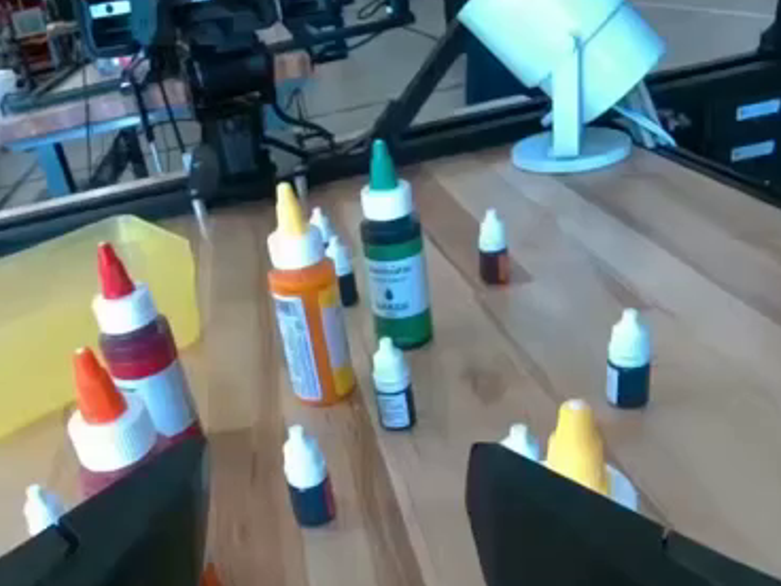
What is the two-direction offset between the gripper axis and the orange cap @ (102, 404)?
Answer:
7.3 centimeters left, 3.9 centimeters down
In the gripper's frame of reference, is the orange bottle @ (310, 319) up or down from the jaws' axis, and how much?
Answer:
4.7 centimeters down
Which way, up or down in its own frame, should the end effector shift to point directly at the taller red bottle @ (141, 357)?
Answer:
down
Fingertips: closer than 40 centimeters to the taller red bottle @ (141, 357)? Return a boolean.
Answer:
true
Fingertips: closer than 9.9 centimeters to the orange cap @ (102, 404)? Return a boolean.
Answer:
false
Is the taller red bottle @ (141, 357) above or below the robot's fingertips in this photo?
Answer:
above
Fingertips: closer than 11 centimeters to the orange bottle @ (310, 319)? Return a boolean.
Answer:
false
